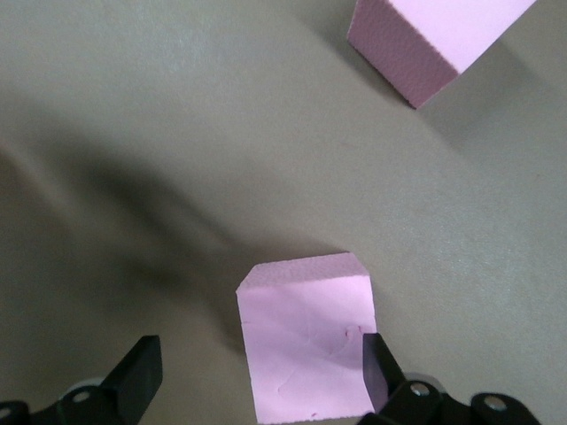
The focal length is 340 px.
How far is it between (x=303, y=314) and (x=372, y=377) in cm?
3.7

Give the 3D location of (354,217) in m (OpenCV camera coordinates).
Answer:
(0.041, 0.002, 0.205)

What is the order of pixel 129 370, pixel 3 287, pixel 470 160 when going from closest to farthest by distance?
pixel 129 370 → pixel 470 160 → pixel 3 287

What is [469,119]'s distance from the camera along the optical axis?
0.199m

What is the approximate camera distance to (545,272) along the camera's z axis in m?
0.199

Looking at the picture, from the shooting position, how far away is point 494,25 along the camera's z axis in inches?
5.59

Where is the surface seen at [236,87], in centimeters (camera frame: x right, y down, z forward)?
(-2.9, -7.7, 20.7)

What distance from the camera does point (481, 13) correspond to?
142mm

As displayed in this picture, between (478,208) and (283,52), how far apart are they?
148 mm

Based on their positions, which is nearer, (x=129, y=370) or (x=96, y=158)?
(x=129, y=370)

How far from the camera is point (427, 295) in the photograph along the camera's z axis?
0.204m

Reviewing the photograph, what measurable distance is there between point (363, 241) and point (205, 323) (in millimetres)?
109

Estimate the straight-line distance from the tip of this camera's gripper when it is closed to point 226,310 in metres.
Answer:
0.054

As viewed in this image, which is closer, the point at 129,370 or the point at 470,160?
the point at 129,370

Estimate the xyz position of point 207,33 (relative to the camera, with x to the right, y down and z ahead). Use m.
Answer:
(-0.047, -0.110, 0.207)

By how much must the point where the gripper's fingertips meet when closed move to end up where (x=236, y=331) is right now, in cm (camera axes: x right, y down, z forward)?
(-1.9, 1.3, 4.8)

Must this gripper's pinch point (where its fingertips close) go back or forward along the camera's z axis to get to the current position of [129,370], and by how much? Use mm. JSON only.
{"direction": "back", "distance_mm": 45}

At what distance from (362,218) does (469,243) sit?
0.213ft

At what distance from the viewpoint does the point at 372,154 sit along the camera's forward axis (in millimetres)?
203

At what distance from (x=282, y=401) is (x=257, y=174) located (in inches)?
4.79

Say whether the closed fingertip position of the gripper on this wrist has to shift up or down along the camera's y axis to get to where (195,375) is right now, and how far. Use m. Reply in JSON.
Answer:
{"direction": "down", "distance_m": 0.042}

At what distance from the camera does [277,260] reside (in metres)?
0.209

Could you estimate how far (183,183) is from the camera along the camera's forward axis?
0.210 metres

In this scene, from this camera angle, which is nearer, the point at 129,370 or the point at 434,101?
the point at 129,370

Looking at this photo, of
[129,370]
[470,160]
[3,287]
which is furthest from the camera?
[3,287]

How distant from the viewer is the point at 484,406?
0.095 metres

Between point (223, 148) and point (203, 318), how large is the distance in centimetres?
10.6
